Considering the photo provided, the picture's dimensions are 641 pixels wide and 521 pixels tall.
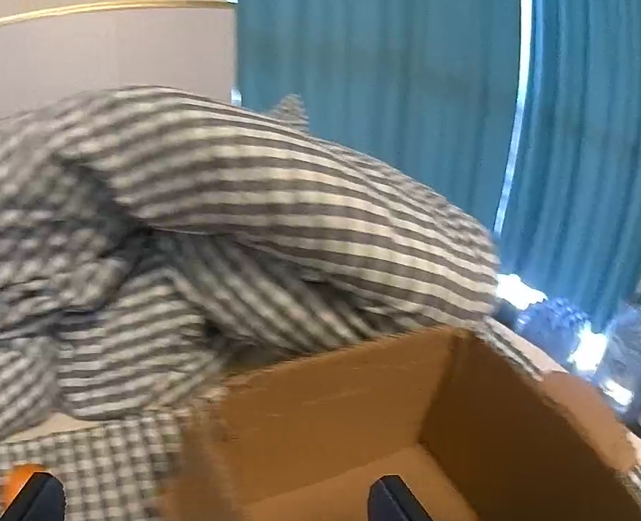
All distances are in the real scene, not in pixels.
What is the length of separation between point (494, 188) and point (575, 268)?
0.592 m

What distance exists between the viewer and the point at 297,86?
4.692ft

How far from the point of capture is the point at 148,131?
1.049 ft

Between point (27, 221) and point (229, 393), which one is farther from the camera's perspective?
point (27, 221)

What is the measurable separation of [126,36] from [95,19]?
0.105 metres

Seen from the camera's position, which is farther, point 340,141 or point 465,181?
point 465,181

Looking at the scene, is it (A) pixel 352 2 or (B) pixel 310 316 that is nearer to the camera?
(B) pixel 310 316

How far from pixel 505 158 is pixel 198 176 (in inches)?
86.88

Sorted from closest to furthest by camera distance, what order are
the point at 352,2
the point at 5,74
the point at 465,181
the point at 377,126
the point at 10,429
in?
the point at 10,429, the point at 5,74, the point at 352,2, the point at 377,126, the point at 465,181

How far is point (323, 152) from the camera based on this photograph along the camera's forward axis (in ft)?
1.189

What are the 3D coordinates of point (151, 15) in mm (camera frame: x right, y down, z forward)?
(-414, -730, 1039)

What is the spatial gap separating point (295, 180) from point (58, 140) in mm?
190

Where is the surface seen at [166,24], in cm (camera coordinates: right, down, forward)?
(-38.3, -70.7, 107.4)

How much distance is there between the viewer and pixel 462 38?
173.2 cm

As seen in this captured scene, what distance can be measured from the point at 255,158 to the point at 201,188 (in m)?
0.050

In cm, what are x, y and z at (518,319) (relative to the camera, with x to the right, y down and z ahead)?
(88.2, 20.6, 177.1)

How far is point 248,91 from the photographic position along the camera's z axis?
134.0 cm

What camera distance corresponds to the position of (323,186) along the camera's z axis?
0.337 m

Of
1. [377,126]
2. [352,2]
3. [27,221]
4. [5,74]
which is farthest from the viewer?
[377,126]

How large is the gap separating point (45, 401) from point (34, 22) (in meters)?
1.055

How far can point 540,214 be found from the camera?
216.5cm

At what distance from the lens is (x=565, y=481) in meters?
0.271

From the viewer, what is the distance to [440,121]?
1863 millimetres
